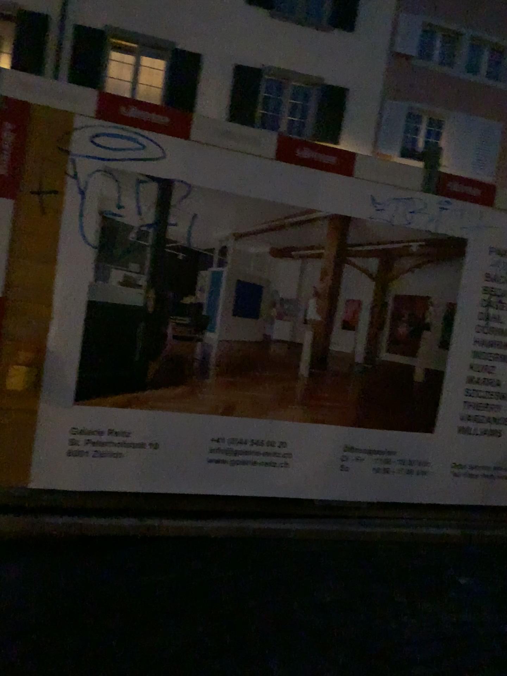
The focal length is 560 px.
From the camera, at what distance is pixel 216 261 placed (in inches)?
126

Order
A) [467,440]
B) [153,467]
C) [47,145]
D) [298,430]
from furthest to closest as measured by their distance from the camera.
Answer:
[467,440] → [298,430] → [153,467] → [47,145]

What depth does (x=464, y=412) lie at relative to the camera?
3797mm

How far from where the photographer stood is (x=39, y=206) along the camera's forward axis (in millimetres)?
2902

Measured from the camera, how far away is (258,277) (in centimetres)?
329

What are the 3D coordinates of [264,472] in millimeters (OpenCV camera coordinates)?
(70, 870, 3426)

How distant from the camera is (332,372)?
3.47 m

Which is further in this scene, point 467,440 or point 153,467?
point 467,440

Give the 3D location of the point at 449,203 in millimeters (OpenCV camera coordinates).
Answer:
(1266, -820, 3607)

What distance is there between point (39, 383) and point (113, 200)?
1.06m

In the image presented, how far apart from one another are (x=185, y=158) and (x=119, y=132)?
15.0 inches

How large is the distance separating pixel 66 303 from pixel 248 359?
107 centimetres

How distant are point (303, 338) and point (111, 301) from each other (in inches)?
45.5

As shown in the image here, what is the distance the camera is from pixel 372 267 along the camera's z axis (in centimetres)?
348

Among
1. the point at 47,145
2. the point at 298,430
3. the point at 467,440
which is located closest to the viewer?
the point at 47,145

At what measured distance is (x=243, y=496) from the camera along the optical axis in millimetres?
3432

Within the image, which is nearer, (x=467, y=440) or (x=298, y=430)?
(x=298, y=430)

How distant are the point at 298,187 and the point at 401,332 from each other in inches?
44.4

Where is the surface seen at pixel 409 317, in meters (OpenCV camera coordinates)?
(1.00, -0.09, 3.58)

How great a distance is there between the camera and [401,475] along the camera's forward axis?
3707 mm

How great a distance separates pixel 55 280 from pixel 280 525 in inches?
75.2

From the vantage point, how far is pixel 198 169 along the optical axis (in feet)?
10.3
